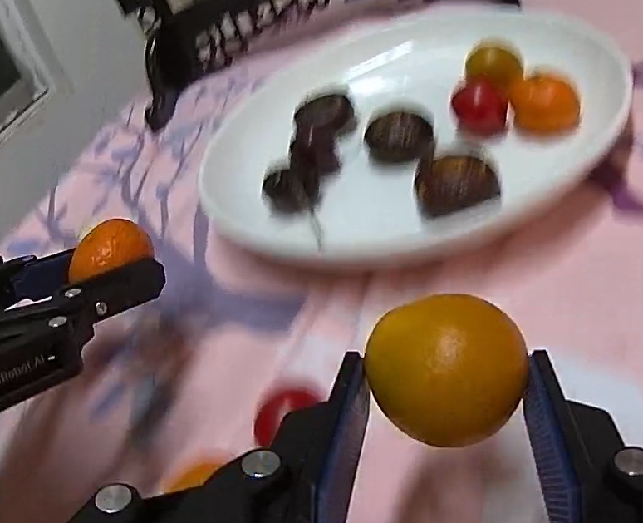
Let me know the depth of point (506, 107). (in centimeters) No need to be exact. approximately 25 centimeters
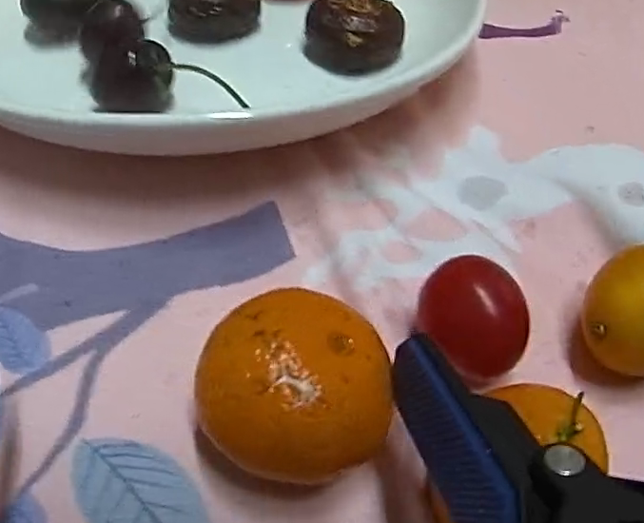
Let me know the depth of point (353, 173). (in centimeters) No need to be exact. approximately 19 centimeters
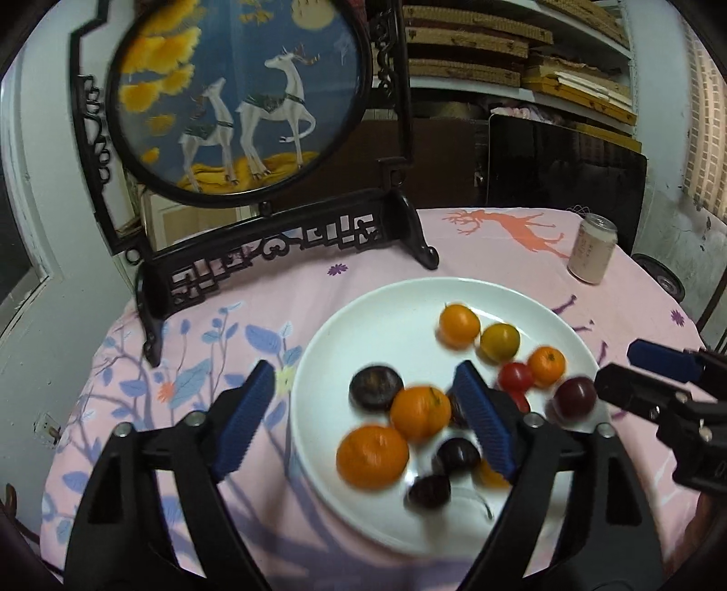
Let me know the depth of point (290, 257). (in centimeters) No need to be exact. approximately 39 centimeters
